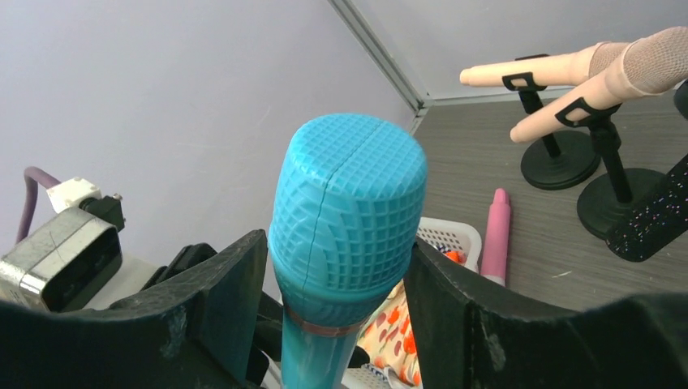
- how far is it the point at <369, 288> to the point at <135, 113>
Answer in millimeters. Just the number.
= 630
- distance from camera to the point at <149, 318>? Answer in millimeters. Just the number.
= 62
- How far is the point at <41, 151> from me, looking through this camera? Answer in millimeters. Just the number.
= 527
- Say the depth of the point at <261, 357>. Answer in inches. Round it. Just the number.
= 9
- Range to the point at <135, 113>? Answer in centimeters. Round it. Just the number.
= 59
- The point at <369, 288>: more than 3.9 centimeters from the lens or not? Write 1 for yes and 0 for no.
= 1
